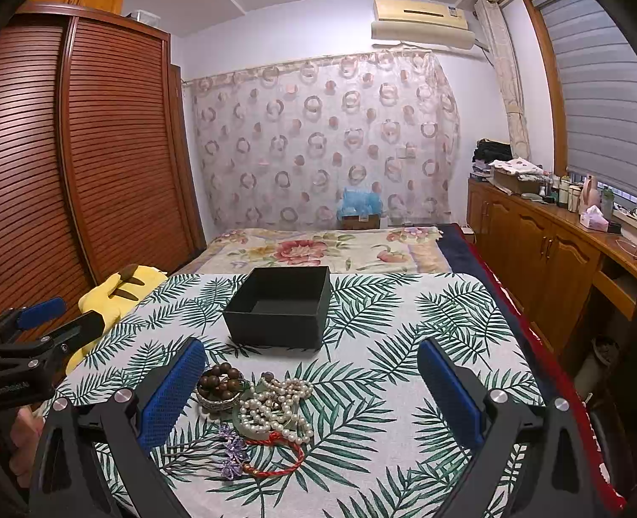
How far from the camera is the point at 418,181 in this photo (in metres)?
2.027

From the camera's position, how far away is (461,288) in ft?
1.348

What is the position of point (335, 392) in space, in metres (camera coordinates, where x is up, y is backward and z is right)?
(-0.146, -0.261, 0.019)

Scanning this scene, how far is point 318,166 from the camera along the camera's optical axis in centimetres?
211.6

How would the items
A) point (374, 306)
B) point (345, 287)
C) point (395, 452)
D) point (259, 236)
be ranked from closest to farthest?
point (395, 452) < point (374, 306) < point (345, 287) < point (259, 236)

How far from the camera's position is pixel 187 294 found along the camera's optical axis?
1.597 feet

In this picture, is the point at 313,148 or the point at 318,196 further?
the point at 318,196

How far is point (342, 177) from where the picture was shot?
2142 millimetres

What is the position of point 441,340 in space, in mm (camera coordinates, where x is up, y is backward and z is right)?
(-107, -309, 165)

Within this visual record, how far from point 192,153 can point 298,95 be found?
1097 millimetres

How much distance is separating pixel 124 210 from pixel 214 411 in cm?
106.1

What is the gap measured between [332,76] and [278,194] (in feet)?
3.766

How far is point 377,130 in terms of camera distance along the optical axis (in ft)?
6.346

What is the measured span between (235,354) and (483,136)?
2.440 meters

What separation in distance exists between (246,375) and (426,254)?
43.37 inches

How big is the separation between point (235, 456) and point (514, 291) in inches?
70.19

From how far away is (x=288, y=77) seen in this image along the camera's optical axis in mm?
1802

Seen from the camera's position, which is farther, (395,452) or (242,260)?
(242,260)

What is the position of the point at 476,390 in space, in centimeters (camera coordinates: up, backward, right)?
(-4.3, -6.7, 5.3)

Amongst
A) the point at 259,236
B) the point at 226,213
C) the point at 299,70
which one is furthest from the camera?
the point at 226,213

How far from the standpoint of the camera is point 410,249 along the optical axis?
4.194 feet

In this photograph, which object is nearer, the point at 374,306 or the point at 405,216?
the point at 374,306

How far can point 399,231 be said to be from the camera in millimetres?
1457
